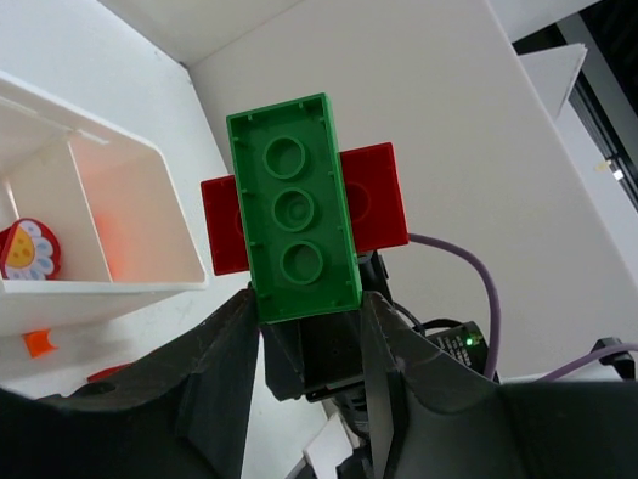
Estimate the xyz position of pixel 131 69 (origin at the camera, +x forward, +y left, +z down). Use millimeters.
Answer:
(688, 267, -242)

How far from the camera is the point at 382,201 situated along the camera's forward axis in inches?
6.05

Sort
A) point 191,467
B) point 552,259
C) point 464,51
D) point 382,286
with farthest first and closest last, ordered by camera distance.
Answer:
point 464,51
point 552,259
point 382,286
point 191,467

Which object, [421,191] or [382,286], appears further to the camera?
[421,191]

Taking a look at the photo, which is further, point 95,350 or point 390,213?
point 95,350

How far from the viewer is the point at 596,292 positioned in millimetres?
723

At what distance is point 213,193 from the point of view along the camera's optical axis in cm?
16.3

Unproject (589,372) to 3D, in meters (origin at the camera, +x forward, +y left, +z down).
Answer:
(0.418, -0.246, 0.121)

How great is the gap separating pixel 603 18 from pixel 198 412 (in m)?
4.039

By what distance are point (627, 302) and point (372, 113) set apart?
516 millimetres

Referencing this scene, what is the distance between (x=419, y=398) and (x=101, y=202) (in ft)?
1.411

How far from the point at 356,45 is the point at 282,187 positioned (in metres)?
0.794

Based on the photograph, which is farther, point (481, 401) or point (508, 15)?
point (508, 15)

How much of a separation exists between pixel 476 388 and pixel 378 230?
8.6 centimetres

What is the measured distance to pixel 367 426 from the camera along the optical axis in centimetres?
35.0

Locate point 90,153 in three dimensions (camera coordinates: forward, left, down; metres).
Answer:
(0.391, 0.185, -0.069)

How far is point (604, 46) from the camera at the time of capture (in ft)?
10.814

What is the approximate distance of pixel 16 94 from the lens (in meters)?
0.301

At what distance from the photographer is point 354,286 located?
0.141 m

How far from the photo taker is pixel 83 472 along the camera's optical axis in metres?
0.050

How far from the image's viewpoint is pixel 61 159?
0.357 metres

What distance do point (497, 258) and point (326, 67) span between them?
1.503 ft

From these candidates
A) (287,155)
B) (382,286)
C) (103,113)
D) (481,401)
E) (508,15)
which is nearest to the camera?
(481,401)
